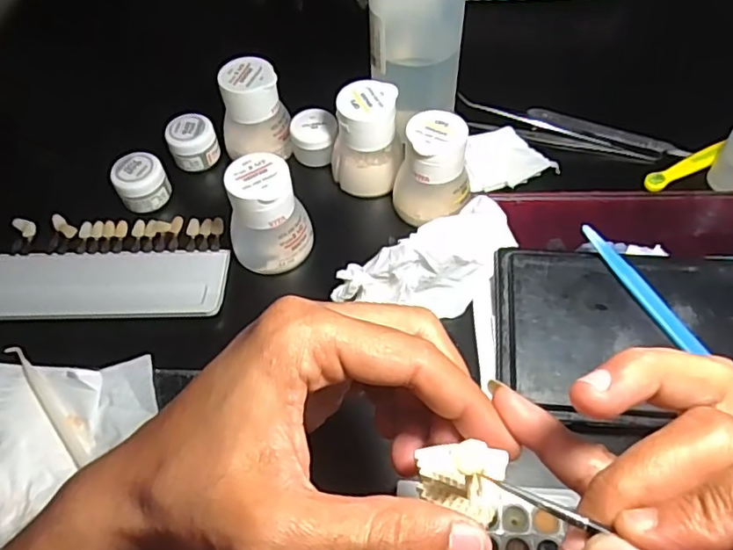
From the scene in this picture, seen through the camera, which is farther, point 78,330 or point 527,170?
point 527,170

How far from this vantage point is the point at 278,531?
0.162 meters

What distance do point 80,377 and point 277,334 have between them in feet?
0.613

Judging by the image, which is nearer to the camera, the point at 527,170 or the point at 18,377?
the point at 18,377

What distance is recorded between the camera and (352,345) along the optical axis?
0.194 metres

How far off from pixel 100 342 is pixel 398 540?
0.260 metres

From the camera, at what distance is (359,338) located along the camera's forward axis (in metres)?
0.195

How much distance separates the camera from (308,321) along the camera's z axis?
193 mm

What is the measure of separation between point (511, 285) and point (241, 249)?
16.8 cm

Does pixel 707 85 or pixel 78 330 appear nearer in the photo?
pixel 78 330

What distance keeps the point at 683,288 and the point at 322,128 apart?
0.241 m

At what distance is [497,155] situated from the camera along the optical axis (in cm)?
41.4

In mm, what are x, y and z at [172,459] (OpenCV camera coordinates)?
(-60, 57, 186)

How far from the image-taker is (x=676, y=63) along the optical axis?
57.6cm

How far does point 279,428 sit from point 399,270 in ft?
0.509

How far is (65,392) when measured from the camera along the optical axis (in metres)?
0.326

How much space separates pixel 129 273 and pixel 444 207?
20.3 cm

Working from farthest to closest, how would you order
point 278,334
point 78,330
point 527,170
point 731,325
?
1. point 527,170
2. point 78,330
3. point 731,325
4. point 278,334

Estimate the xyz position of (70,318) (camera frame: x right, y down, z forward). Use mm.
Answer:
(-180, 27, 366)

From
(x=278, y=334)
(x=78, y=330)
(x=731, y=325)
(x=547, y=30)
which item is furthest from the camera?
(x=547, y=30)

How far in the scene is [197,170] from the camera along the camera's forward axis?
42.2cm

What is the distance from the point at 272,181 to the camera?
337mm

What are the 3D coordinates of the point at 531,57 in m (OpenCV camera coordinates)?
(0.154, -0.203, 0.561)
